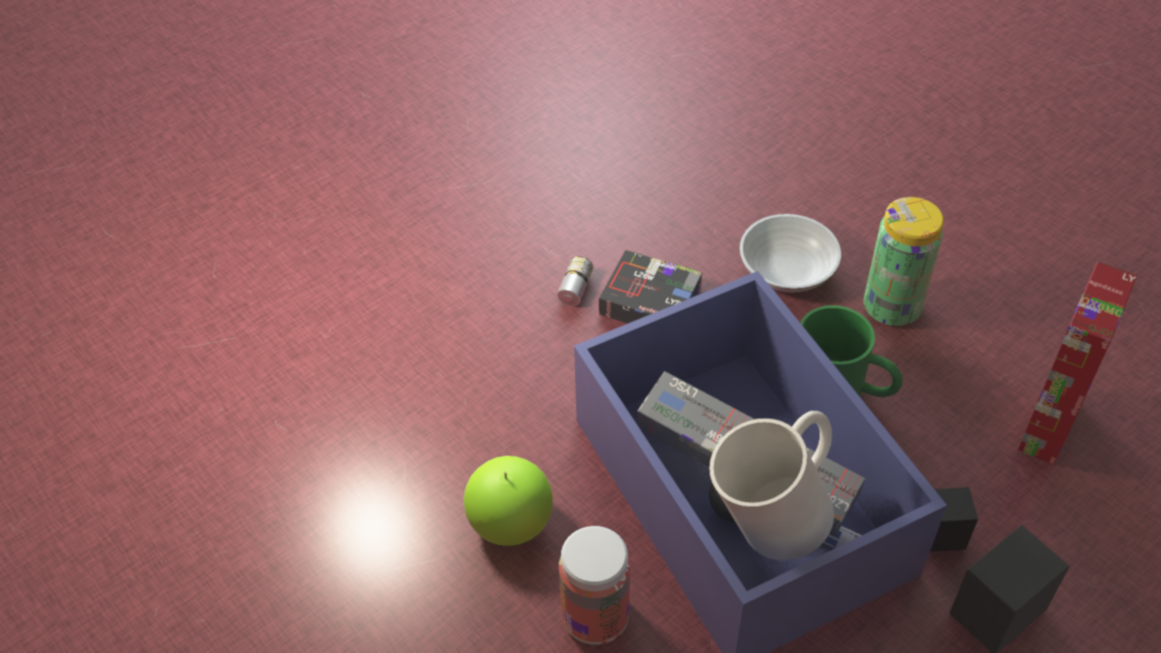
depth from camera for the mug @ column 768, row 472
a: 172 cm b: 53 cm c: 117 cm d: 79 cm
-> c
Estimate the camera's range to the box @ column 1008, row 589.
a: 213 cm b: 112 cm
-> b
please estimate depth for the point at column 350, row 283
a: 281 cm b: 146 cm
-> b
Which of these two is further from the camera: the point at column 596, row 555, the point at column 771, row 381?
a: the point at column 596, row 555 b: the point at column 771, row 381
-> b
From where this photo was taken, how far away is the block @ column 955, row 520?
a: 44 cm b: 119 cm c: 72 cm
-> b
For my depth test, please say which of the jar @ column 595, row 585 and the point at column 4, row 242 is the farther object.
a: the point at column 4, row 242 b: the jar @ column 595, row 585
-> a
Estimate the real-world distance between the block @ column 955, row 520 and the mug @ column 768, row 472.
a: 18 cm b: 39 cm c: 12 cm d: 26 cm
-> a
Quick one: depth of the point at column 794, row 540?
a: 111 cm b: 329 cm c: 191 cm
-> a
